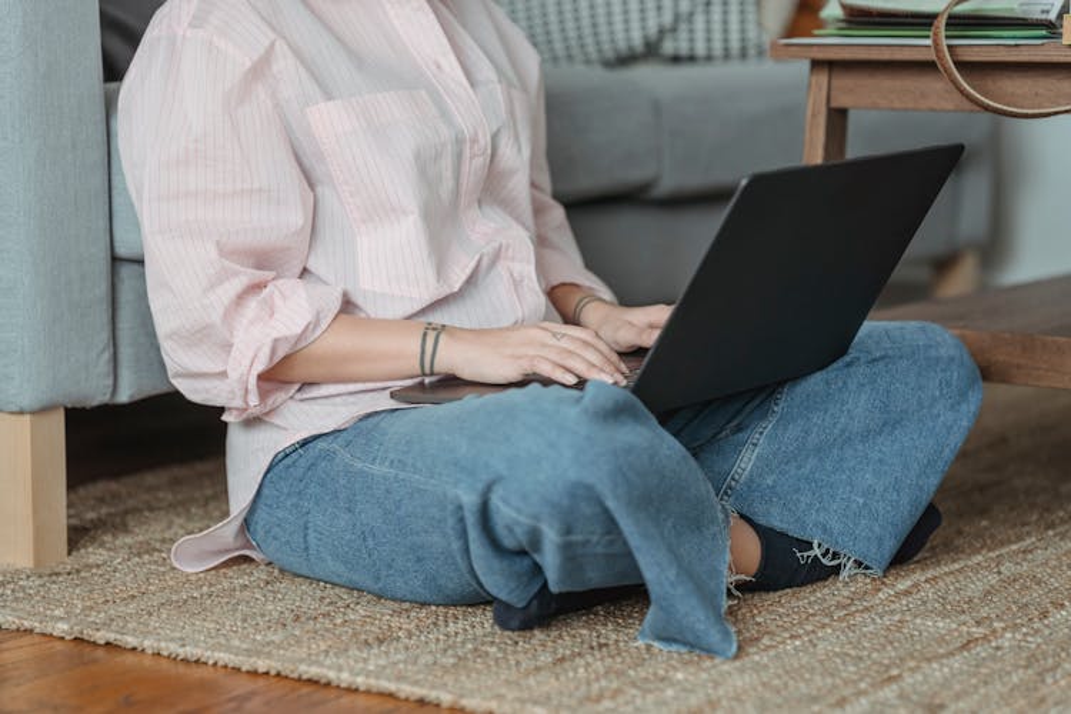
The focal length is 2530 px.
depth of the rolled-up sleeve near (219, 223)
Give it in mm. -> 2224 millimetres.
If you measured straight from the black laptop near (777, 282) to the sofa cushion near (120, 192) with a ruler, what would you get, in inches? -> 26.5 inches.
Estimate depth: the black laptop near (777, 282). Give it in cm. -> 217.1 centimetres.
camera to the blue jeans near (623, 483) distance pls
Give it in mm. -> 2061 millimetres.
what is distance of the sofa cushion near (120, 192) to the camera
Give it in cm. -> 244.2 centimetres.
